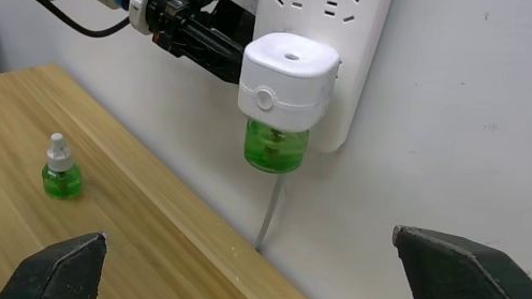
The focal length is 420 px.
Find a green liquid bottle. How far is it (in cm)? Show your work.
Pixel: (60, 173)
Edge pixels: (45, 166), (77, 166)
Size in the image = 77 - 45 = 32 px
Physical size ≈ 3.5 cm
Distance from the camera = focal length × physical size / size in the image = 420 × 3.5 / 32 = 45.9 cm
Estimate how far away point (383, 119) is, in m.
0.311
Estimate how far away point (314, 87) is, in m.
0.249
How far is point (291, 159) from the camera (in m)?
0.282
